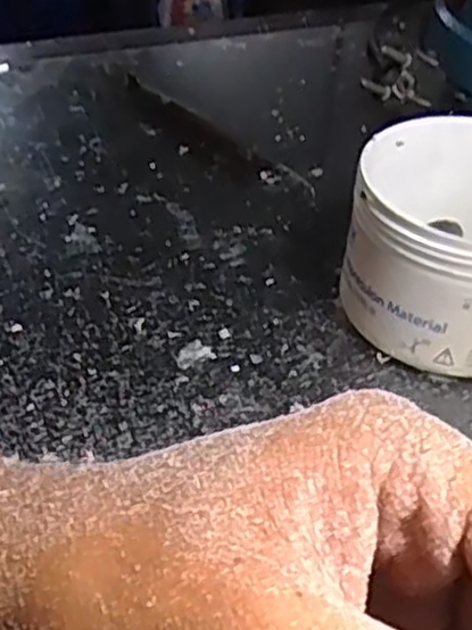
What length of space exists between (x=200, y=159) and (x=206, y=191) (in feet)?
0.10

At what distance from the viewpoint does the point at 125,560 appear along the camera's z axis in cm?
13.4

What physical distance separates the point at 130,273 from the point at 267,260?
60 millimetres

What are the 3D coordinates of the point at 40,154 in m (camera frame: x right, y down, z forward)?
(-0.098, -0.079, 0.425)

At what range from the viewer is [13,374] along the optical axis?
299mm

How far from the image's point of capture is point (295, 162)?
438 millimetres

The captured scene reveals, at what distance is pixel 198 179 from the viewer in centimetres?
41.4

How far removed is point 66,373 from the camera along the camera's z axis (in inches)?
11.86

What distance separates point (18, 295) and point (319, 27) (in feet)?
1.08

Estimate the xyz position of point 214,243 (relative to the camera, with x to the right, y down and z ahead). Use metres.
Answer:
(-0.010, -0.030, 0.369)

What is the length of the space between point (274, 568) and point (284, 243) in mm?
259

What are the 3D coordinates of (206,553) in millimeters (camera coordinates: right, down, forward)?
(-5, 39, 130)

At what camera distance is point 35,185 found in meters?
0.40

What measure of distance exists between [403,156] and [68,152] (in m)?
0.17

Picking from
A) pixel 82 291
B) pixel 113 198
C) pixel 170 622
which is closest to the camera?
pixel 170 622

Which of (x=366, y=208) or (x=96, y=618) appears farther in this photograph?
(x=366, y=208)

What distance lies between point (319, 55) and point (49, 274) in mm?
275

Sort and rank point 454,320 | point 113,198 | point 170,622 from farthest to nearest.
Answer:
1. point 113,198
2. point 454,320
3. point 170,622

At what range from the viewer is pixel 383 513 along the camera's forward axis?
0.14 metres

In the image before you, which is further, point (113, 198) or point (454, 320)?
point (113, 198)

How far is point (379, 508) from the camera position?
13.9cm

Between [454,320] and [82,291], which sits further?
[82,291]

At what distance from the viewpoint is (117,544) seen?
0.452 feet
